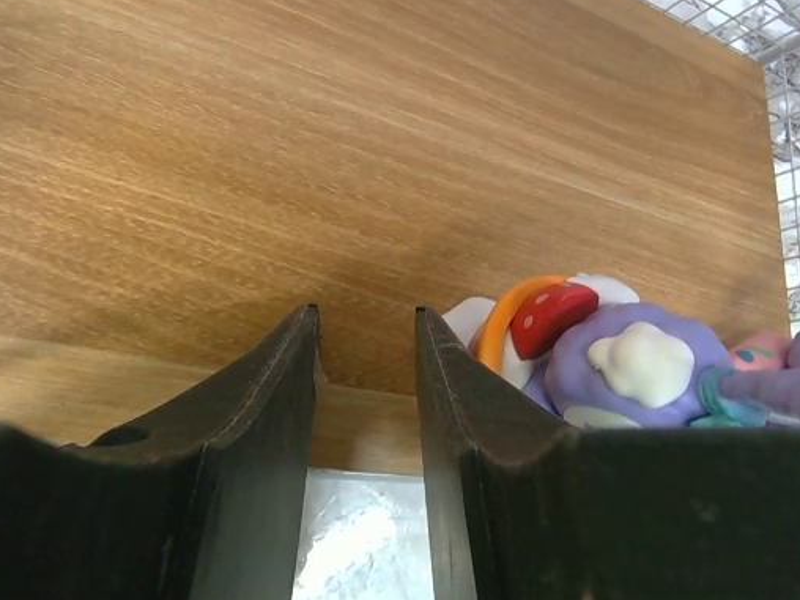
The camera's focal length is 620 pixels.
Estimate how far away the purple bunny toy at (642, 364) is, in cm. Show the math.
Actual size: about 3.1 cm
Edge pixels: (548, 364), (731, 364)
Size in the image = 731 - 548 = 183 px
Depth = focal length * actual size / size in the image = 620 * 3.1 / 183 = 10.5 cm
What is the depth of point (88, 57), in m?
0.14
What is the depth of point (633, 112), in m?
0.23
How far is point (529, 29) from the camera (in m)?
0.22
